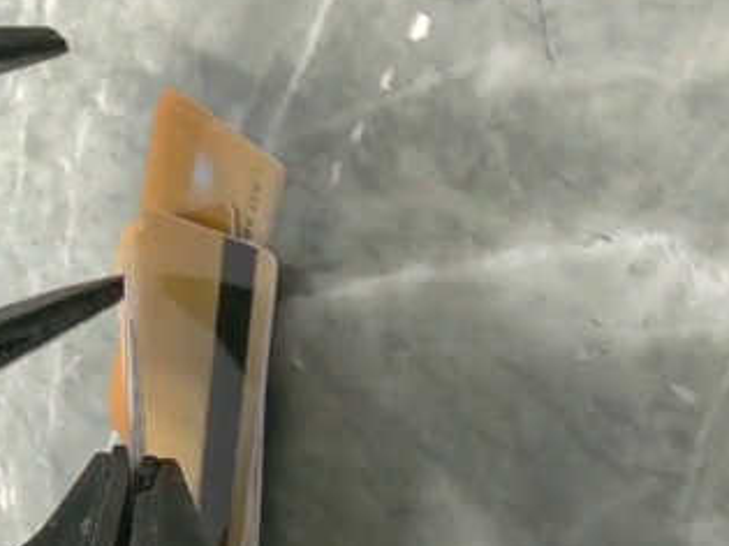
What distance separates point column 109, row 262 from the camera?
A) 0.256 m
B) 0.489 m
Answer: A)
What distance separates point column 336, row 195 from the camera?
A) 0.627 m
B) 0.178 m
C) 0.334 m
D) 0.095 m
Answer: B)
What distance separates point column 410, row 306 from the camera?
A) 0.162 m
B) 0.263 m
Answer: A)
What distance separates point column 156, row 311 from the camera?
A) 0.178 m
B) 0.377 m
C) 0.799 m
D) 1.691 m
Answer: A)
